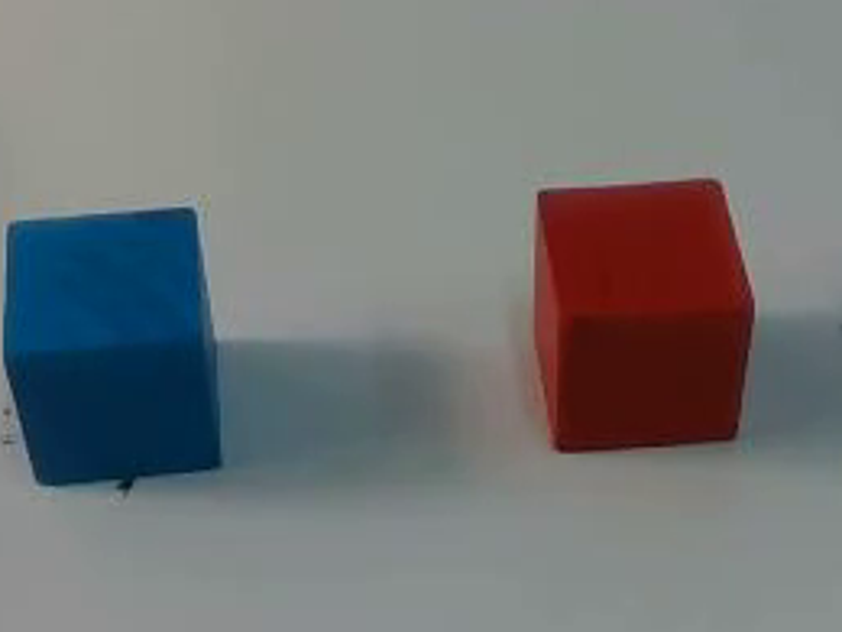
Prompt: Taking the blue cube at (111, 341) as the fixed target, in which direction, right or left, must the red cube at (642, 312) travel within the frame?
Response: left

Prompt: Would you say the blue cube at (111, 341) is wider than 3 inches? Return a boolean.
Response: false

